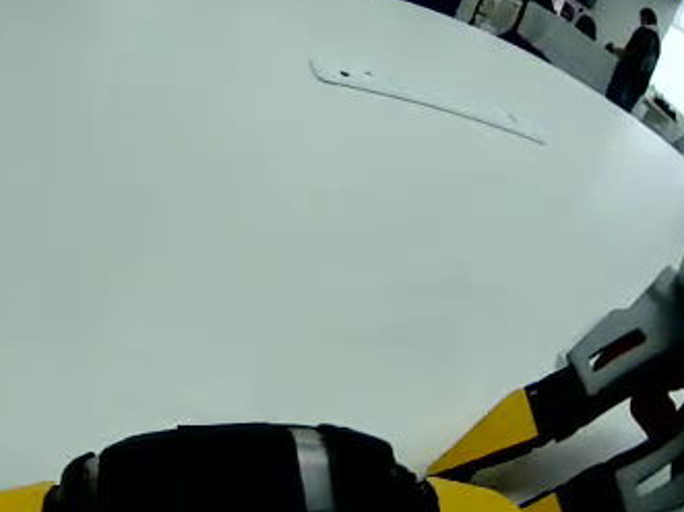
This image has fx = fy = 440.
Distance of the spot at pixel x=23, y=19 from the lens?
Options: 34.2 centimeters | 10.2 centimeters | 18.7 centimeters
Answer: 34.2 centimeters
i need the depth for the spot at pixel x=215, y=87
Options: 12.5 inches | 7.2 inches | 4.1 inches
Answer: 12.5 inches
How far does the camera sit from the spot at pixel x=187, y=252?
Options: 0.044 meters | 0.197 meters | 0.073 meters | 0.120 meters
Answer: 0.197 meters
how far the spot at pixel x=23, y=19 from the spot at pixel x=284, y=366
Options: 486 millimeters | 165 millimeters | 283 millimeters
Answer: 486 millimeters
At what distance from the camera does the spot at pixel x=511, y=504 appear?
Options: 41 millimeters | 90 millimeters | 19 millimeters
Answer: 90 millimeters
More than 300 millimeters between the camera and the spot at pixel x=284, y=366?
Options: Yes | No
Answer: No
